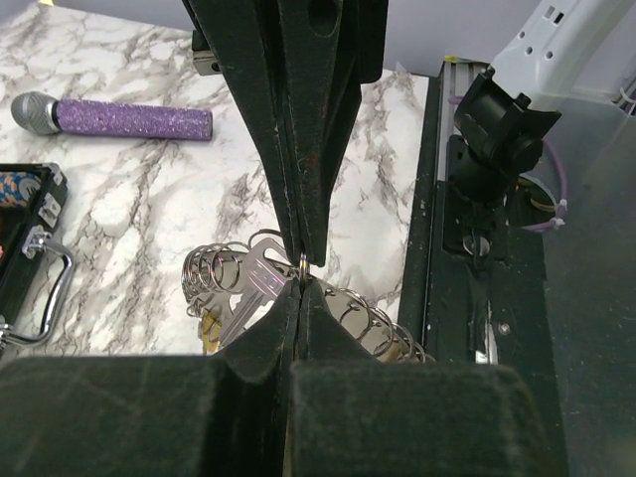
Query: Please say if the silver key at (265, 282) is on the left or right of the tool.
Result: left
